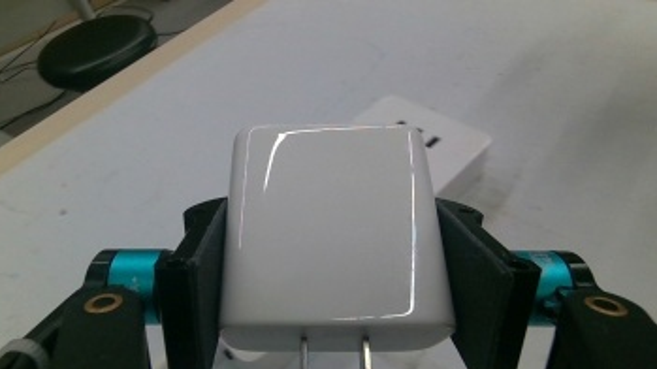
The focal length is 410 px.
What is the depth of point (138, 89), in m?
0.418
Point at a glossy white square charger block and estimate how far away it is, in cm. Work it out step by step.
Position in the image: (334, 277)
Opposite edges: (226, 239), (439, 239)
Apparent size = 439 - 226 = 213 px
True size ≈ 4.8 cm
Depth = focal length · true size / apparent size = 410 · 4.8 / 213 = 9.2 cm
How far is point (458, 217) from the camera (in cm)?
9.2
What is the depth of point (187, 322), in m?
0.076
